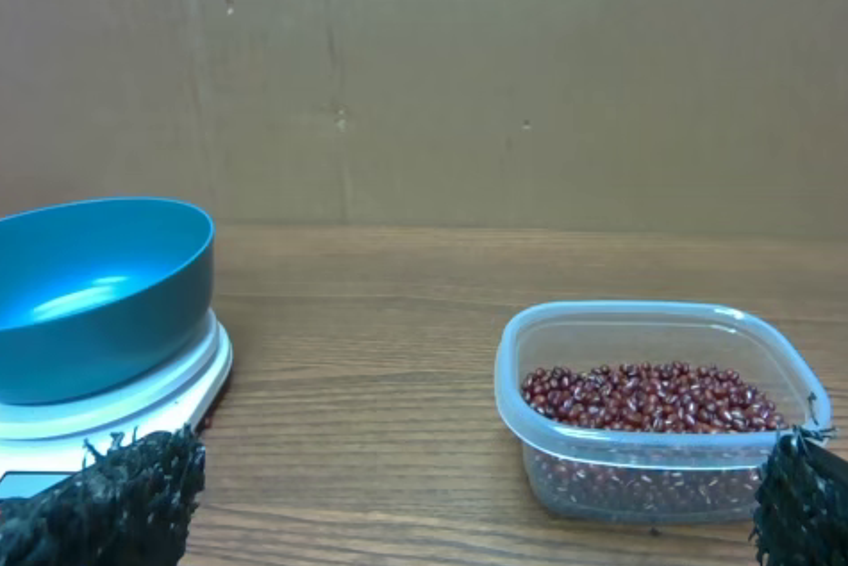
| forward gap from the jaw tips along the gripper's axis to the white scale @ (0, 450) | 16.1 centimetres. |
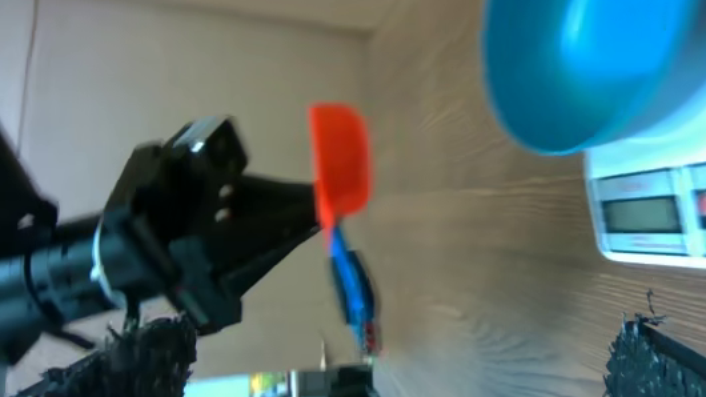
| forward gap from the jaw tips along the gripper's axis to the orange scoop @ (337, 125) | 13.6 centimetres. |
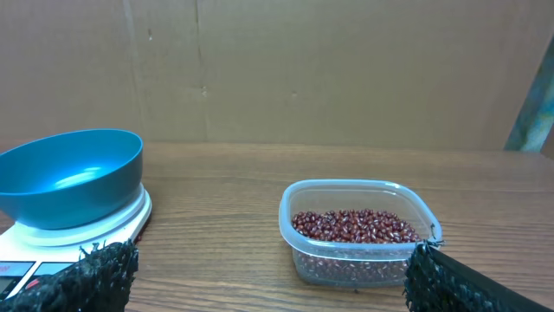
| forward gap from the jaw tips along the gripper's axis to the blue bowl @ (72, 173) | 28.2 centimetres. |
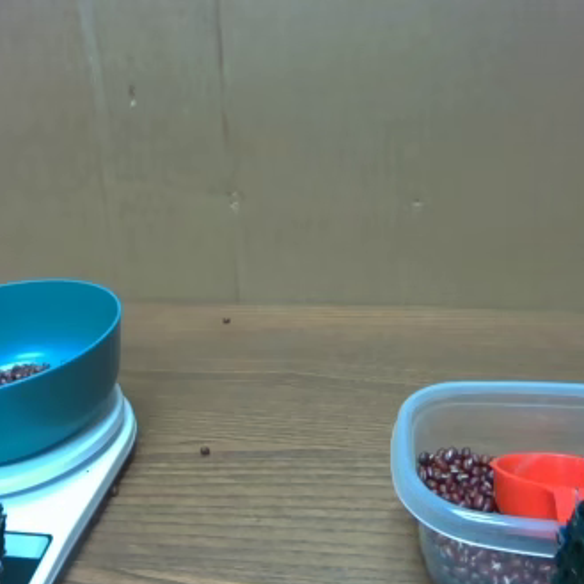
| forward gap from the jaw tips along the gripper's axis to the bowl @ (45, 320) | 33.9 centimetres. |
